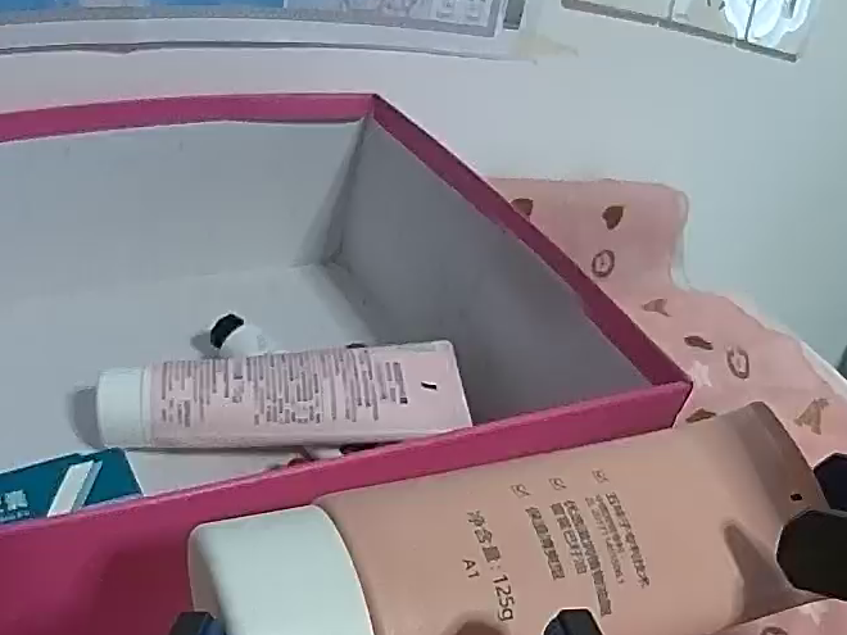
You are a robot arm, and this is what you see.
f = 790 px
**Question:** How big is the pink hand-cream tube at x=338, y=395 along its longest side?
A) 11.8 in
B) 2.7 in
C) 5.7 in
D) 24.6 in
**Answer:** C

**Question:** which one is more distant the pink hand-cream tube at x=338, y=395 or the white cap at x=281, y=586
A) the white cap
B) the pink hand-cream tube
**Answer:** B

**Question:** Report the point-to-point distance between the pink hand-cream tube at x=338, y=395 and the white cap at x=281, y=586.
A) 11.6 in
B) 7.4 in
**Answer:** B

